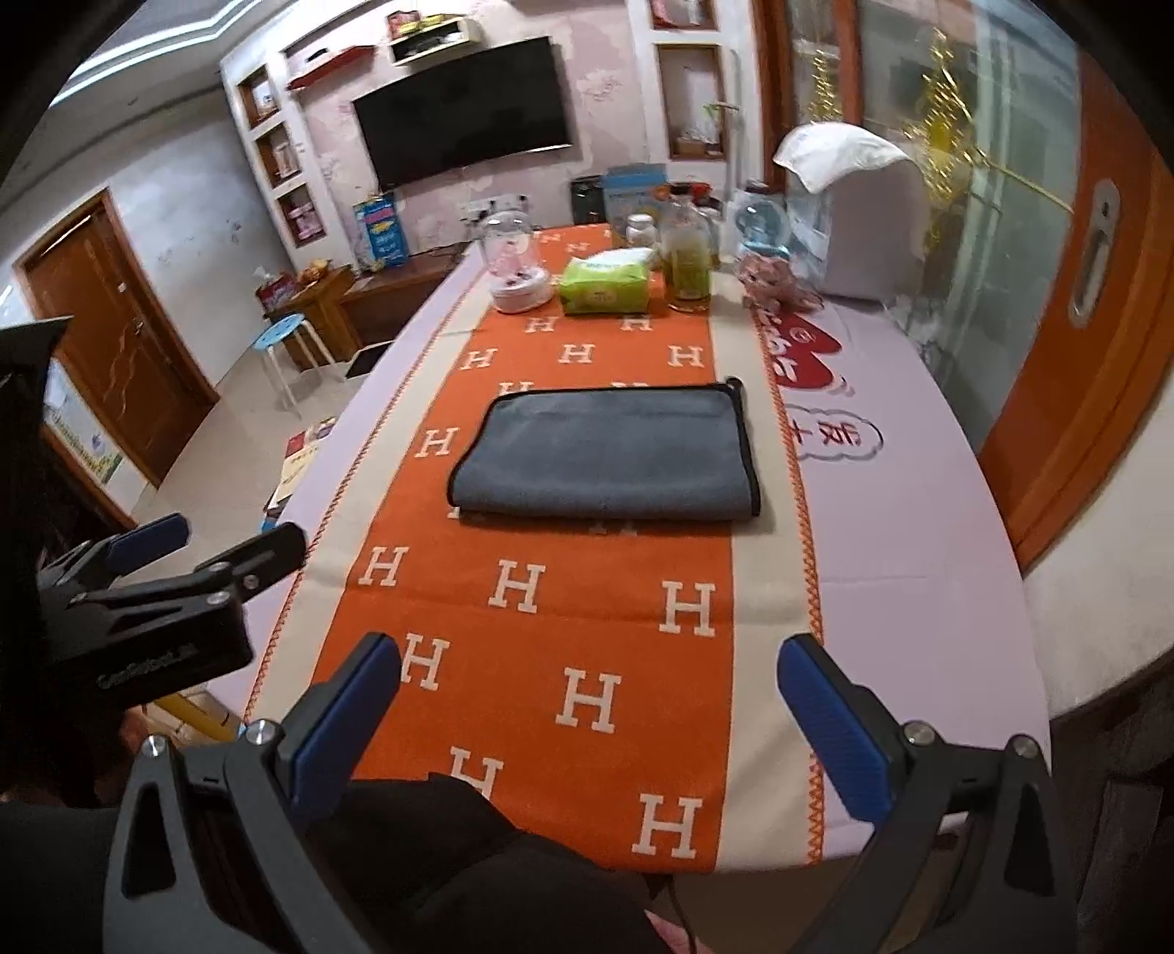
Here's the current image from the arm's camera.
Roughly how long would you say the grey towel is in inches?
11.8 inches

Measure the straight-line distance from the bottle at (682, 230) to the grey towel at (601, 452). In inches, please.
14.1 inches

